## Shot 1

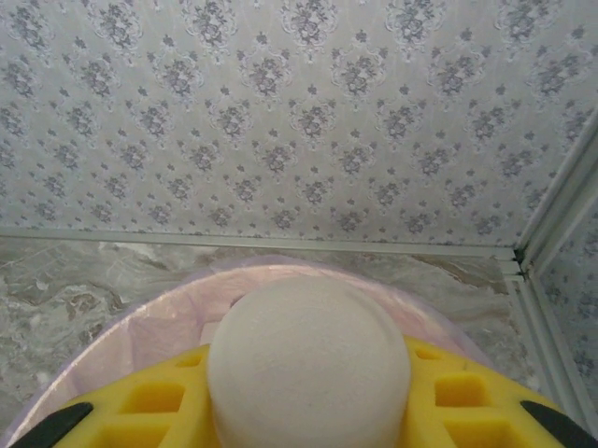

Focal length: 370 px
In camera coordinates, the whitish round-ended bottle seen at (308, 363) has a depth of 2.6 inches.
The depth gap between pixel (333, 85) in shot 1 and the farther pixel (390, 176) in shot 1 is 3.7 inches.
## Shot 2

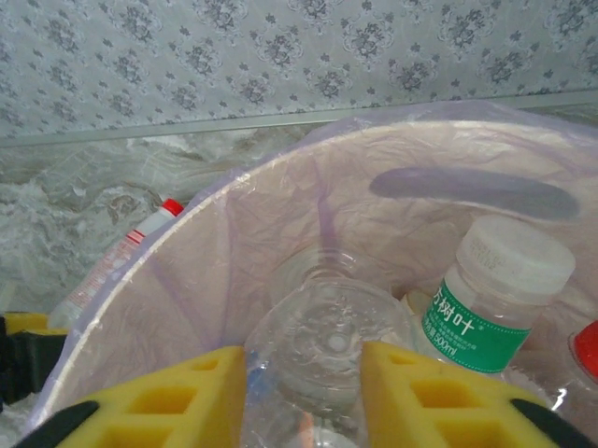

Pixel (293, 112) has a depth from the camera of 22.8 inches.
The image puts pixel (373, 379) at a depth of 3.3 inches.
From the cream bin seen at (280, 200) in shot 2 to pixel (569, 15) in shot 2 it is 18.1 inches.
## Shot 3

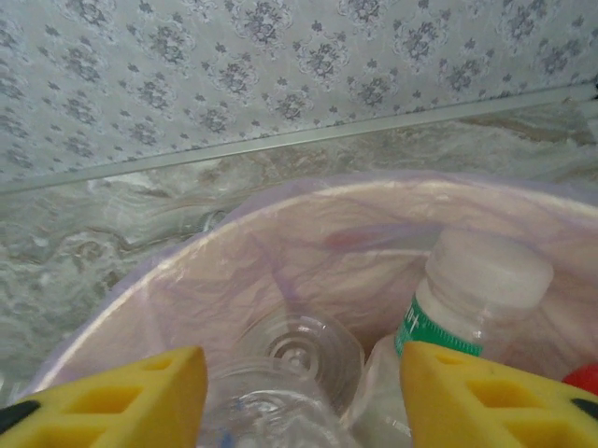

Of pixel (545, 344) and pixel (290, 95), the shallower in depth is pixel (545, 344).
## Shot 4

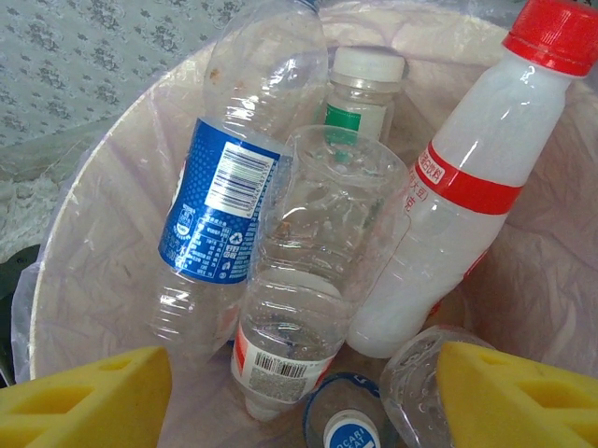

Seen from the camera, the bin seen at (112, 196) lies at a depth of 8.6 inches.
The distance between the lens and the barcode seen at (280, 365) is 7.7 inches.
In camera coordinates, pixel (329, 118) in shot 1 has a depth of 19.6 inches.
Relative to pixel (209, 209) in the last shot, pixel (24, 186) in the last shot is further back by 20.3 inches.
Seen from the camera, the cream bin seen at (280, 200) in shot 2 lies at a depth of 6.3 inches.
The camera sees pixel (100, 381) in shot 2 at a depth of 5.5 inches.
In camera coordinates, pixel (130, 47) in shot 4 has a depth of 22.8 inches.
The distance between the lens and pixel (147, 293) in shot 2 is 5.9 inches.
